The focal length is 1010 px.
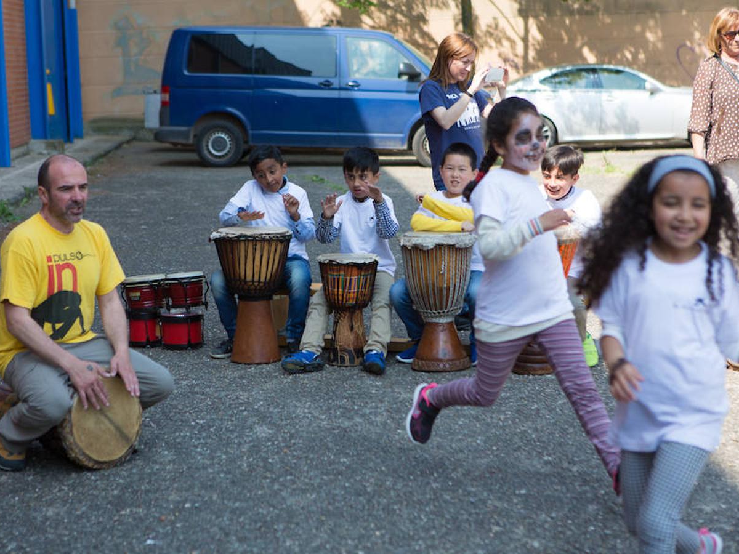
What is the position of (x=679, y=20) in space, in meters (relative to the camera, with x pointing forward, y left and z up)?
(18.83, -5.77, 4.78)

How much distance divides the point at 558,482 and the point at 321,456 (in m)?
0.94

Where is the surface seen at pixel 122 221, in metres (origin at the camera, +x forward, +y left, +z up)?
(10.01, 2.47, 0.56)

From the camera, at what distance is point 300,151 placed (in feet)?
55.4

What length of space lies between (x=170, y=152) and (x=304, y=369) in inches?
489

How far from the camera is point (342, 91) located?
14.3 meters

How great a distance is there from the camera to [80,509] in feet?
11.7

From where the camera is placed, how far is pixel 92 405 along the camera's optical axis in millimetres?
3862

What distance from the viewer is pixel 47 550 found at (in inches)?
128

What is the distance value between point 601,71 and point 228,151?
5958 millimetres

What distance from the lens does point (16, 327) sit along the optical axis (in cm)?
382

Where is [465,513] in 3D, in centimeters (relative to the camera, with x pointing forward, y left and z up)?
(354, -34, -83)

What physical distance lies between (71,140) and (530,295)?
1533 centimetres

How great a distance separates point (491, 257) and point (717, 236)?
815 millimetres

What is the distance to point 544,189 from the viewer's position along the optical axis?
549 cm

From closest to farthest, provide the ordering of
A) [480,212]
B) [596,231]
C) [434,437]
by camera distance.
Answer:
[596,231] → [480,212] → [434,437]

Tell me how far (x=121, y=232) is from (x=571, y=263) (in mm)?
5202

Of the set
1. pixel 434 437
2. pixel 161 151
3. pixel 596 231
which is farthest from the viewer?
pixel 161 151

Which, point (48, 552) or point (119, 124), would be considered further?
point (119, 124)

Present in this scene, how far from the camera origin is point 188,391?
16.2 ft

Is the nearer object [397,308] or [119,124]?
[397,308]

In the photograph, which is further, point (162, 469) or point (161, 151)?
point (161, 151)

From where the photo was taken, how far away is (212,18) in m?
18.9
